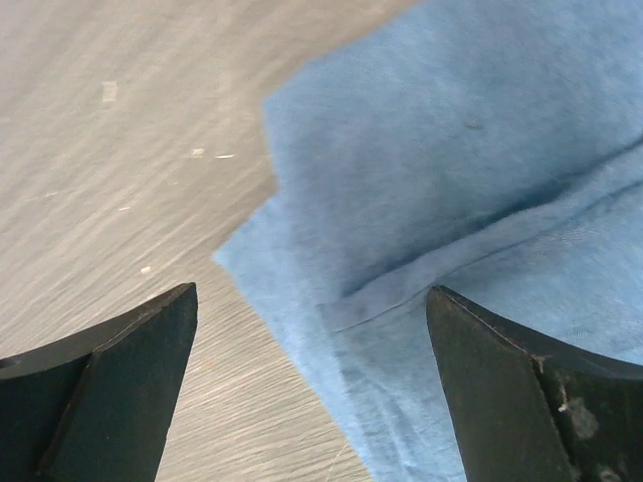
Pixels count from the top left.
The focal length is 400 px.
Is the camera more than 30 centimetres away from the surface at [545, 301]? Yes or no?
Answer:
No.
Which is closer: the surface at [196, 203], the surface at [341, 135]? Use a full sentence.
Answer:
From the camera's viewpoint, the closer of the surface at [196, 203] and the surface at [341, 135] is the surface at [341, 135].
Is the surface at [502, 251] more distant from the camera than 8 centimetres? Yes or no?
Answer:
Yes.
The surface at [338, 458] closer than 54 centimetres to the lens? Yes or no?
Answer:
Yes.
